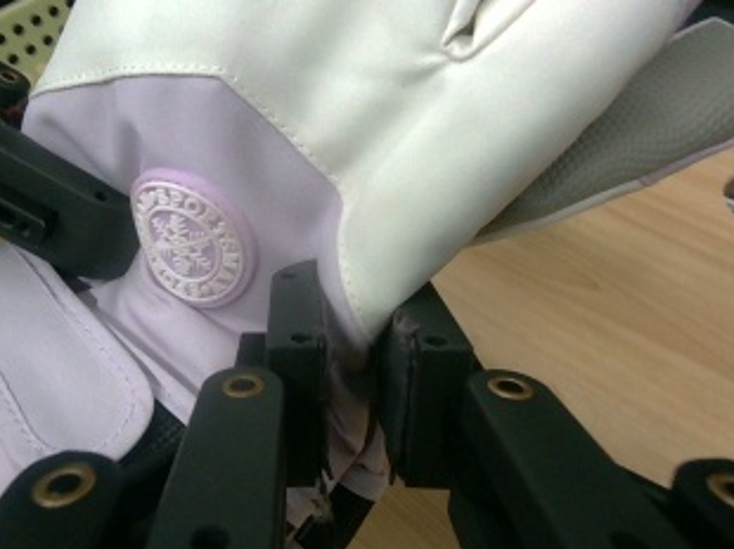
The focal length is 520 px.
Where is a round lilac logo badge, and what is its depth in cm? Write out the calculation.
Location: (190, 240)
Edges: (133, 211), (247, 281)
Apparent size = √((247 − 133)² + (281 − 211)²) = 134 px
Physical size ≈ 2.6 cm
Depth = focal length × physical size / apparent size = 520 × 2.6 / 134 = 10.1 cm
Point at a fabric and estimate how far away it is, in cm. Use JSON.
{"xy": [351, 356], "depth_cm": 9.5}
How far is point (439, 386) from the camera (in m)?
0.077
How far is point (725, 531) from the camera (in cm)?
4.8
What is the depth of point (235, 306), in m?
0.098
